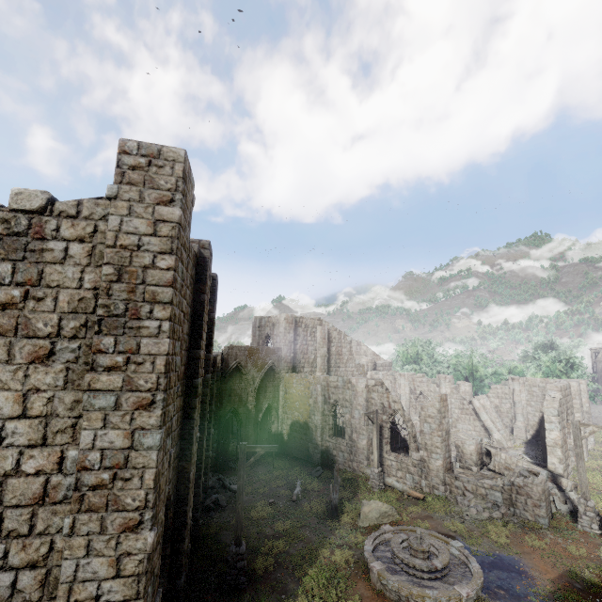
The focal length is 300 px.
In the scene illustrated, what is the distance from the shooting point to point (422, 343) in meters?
50.2

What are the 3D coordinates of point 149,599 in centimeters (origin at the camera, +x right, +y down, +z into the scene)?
(-271, 533, 538)

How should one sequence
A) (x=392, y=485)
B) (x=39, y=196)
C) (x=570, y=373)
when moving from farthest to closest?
(x=570, y=373) → (x=392, y=485) → (x=39, y=196)

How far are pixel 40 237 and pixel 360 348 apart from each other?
145 feet

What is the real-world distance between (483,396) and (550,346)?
5433 centimetres

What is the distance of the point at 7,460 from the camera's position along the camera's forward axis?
17.1ft

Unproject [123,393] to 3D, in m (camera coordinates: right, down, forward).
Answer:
(-3.23, 1.69, 5.48)

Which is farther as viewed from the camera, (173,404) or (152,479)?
(173,404)

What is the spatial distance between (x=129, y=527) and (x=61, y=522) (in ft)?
3.94

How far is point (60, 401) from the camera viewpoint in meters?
5.50

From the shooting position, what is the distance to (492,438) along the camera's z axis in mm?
27844

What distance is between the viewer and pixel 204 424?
14.1m

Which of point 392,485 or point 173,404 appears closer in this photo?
point 173,404

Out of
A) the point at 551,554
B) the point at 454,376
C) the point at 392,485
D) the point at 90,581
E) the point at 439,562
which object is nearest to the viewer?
the point at 90,581

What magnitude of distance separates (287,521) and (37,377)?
559 inches

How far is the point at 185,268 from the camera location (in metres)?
7.07

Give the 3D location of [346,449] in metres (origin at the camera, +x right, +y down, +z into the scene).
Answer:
(3.52, 11.43, 23.22)

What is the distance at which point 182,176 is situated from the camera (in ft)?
20.7

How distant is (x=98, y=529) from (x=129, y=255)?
4.79 m

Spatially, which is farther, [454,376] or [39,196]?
[454,376]

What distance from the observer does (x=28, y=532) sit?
5.09m

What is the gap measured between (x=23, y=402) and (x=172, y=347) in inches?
103

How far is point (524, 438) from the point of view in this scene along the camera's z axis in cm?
2989
